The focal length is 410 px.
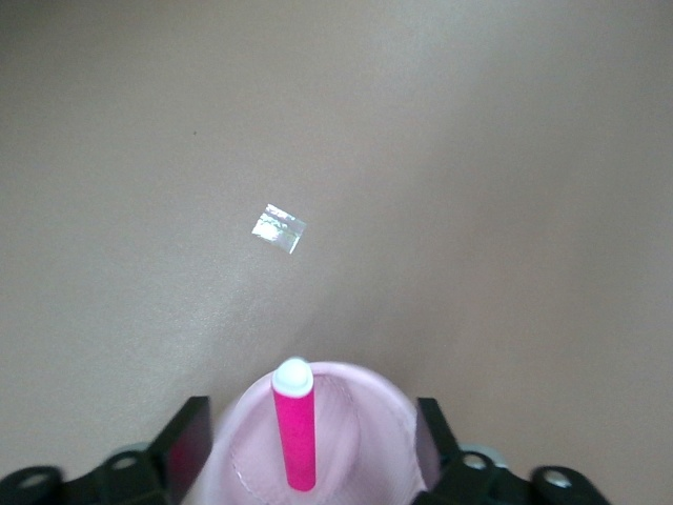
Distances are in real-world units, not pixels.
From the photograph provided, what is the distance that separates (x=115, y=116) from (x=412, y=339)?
9.30 inches

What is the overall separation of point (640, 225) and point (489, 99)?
0.510 ft

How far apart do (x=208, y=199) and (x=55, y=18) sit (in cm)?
15.4

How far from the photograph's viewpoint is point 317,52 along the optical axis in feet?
0.964

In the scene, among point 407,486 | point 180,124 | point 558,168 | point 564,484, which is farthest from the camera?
point 558,168

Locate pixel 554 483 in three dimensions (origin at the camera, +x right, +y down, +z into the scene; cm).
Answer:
(5.2, 5.4, 9.7)

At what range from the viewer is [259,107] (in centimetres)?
27.5

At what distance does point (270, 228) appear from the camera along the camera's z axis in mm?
259

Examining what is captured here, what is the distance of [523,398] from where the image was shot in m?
0.266

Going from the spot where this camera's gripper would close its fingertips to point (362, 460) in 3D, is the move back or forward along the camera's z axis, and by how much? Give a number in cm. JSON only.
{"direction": "forward", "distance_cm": 4.1}

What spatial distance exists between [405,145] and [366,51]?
0.261 ft

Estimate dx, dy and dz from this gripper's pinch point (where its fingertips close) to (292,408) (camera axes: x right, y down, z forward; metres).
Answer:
(-0.005, -0.012, -0.029)

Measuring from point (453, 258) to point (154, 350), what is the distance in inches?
7.78

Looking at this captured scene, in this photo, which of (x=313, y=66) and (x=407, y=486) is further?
(x=313, y=66)

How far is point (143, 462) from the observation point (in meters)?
0.109

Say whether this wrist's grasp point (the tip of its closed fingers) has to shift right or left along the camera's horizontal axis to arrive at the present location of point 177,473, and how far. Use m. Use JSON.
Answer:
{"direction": "left", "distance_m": 0.039}

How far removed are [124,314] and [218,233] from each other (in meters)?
0.070

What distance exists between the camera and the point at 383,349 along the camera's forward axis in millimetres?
256

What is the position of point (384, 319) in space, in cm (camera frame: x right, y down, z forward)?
(2.9, 4.0, 26.1)

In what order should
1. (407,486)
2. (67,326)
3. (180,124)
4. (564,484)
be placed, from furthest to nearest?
1. (180,124)
2. (67,326)
3. (407,486)
4. (564,484)

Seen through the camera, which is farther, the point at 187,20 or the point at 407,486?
the point at 187,20

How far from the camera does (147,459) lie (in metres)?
0.112

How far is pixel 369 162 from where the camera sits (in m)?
0.284

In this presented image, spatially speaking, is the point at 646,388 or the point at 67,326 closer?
the point at 67,326

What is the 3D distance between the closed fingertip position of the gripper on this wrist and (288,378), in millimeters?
42

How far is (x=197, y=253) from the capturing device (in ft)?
0.807

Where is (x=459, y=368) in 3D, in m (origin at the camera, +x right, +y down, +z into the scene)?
(0.077, 0.072, 0.263)
